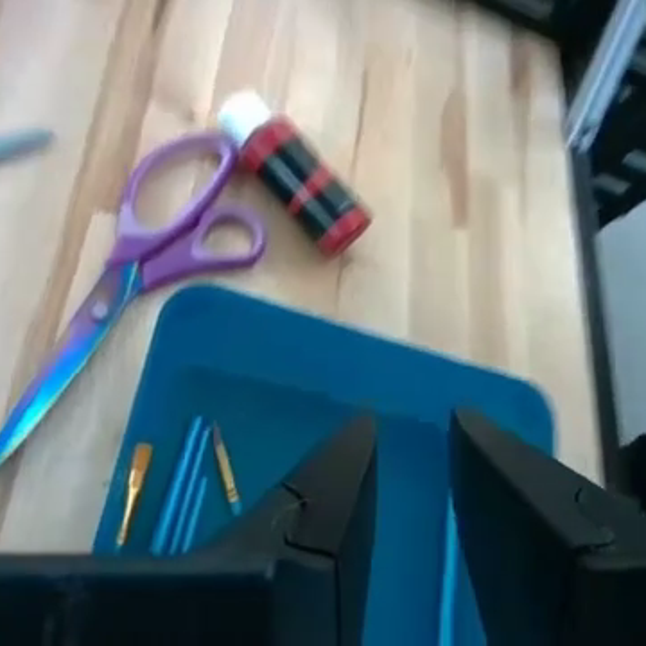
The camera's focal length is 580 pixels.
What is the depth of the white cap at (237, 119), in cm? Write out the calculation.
Real size ~ 2.9 cm
Edges: (223, 132), (261, 97)
Size in the image = sqrt((261 - 223)**2 + (132 - 97)**2) = 52 px
Distance from the camera = focal length * real size / size in the image = 580 * 2.9 / 52 = 32.3 cm
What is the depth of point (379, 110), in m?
0.391
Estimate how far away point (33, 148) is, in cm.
28.3
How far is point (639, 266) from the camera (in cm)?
176.7
